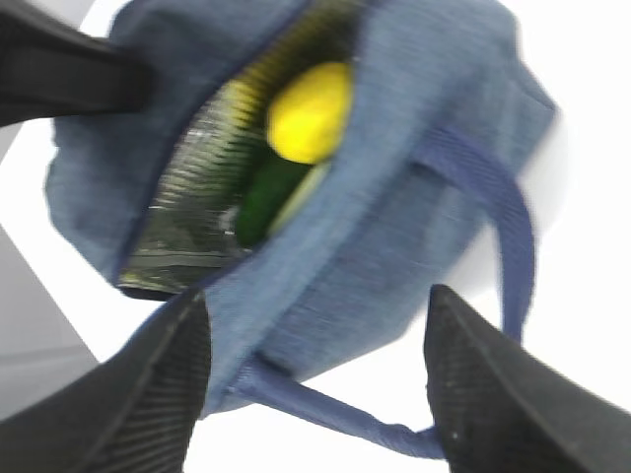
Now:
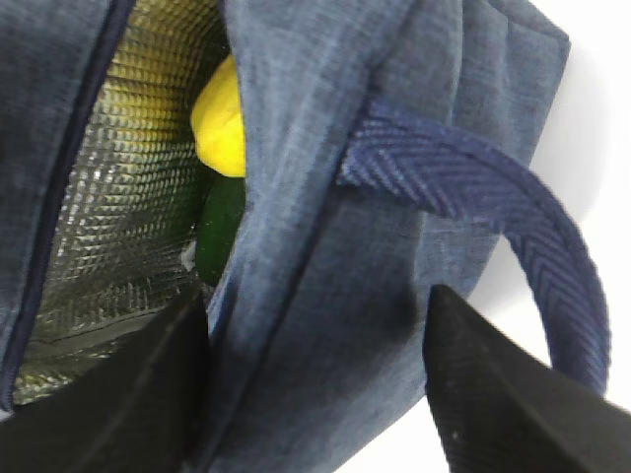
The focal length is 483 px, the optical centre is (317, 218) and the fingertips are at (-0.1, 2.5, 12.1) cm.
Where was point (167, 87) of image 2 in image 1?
[264, 83]
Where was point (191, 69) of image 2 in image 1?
[282, 74]
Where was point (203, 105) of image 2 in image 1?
[285, 103]
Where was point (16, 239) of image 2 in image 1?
[142, 165]
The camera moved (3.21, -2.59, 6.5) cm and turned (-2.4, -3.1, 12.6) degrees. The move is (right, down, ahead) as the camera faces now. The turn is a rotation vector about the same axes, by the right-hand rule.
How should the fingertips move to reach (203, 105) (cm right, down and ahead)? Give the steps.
Same point in image 1: (285, 103)
Lens distortion: small
Corrected for the turn = (285, 103) rotated by (2.4, 3.1, -12.6) degrees = (284, 89)
Parallax in x = 284 - 203 = 81 px
Pixels from centre = 284 - 317 = -33 px
Depth = (focal length * move right - pixels from centre * move ahead) / parallax = (483 * 3.21 - (-33) * 6.5) / 81 = (1550.43 - (-214.5)) / 81 = 1764.93 / 81 = 21.8 cm
Right of the camera = (x - centre x) * depth / focal length = (203 - 317) * 21.8 / 483 = -5.1 cm
Down from the camera = (y - centre y) * depth / focal length = (105 - 218) * 21.8 / 483 = -5.1 cm
From the fingertips = (right, down, depth) - fingertips = (-5.1, -5.1, 21.8) - (-0.1, 2.5, 12.1) = (-5.0, -7.6, 9.7) cm
Is that point where the fingertips would close? no
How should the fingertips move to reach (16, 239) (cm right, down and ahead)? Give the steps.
Same point in image 1: (142, 165)
Lens distortion: small
Corrected for the turn = (142, 165) rotated by (2.4, 3.1, -12.6) degrees = (161, 182)
Parallax in x = 161 - 16 = 145 px
Pixels from centre = 161 - 317 = -156 px
Depth = (focal length * move right - pixels from centre * move ahead) / parallax = (483 * 3.21 - (-156) * 6.5) / 145 = (1550.43 - (-1014)) / 145 = 2564.43 / 145 = 17.7 cm
Right of the camera = (x - centre x) * depth / focal length = (16 - 317) * 17.7 / 483 = -11.0 cm
Down from the camera = (y - centre y) * depth / focal length = (239 - 218) * 17.7 / 483 = 0.8 cm
From the fingertips = (right, down, depth) - fingertips = (-11.0, 0.8, 17.7) - (-0.1, 2.5, 12.1) = (-10.9, -1.7, 5.6) cm
Is that point where the fingertips would close? no
